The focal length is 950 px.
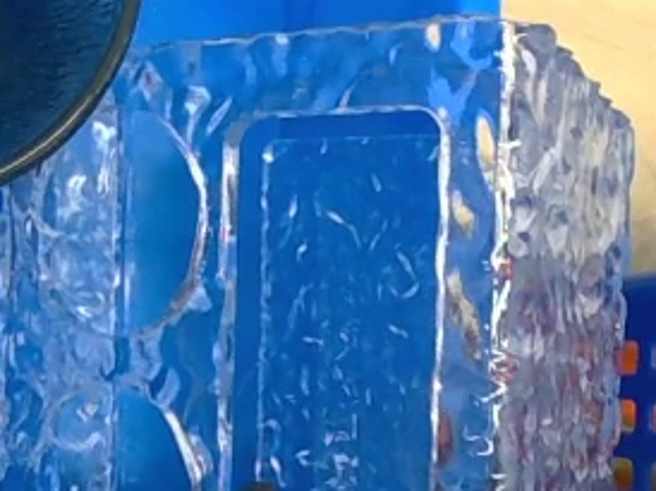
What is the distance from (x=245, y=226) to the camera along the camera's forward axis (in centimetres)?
15.0

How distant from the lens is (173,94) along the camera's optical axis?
15.8 cm

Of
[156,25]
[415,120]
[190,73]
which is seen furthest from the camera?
[156,25]

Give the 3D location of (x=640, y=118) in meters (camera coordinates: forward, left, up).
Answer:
(0.383, -0.128, 0.052)

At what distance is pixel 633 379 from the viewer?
0.236 metres

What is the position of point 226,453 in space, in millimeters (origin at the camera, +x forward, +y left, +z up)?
(150, 16, -33)

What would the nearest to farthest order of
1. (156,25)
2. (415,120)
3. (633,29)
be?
(415,120) < (156,25) < (633,29)

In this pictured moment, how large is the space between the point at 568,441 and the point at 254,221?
0.207 ft

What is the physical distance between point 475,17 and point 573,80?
28 mm

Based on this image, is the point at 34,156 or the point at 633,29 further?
the point at 633,29

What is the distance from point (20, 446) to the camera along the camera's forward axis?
17.3 centimetres

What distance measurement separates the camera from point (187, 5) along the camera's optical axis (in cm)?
27.0

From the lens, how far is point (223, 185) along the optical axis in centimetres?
15.2

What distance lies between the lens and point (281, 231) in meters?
0.147

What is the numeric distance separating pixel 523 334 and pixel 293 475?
0.041 metres

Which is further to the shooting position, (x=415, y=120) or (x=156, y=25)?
(x=156, y=25)

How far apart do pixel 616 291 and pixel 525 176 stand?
5.8cm

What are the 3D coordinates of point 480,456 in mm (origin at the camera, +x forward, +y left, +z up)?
(127, -21, -29)

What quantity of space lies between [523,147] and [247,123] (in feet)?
0.140

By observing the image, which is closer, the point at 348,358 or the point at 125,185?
the point at 348,358

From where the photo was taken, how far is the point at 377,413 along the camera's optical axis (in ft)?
0.445

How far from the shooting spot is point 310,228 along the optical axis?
14.4 cm
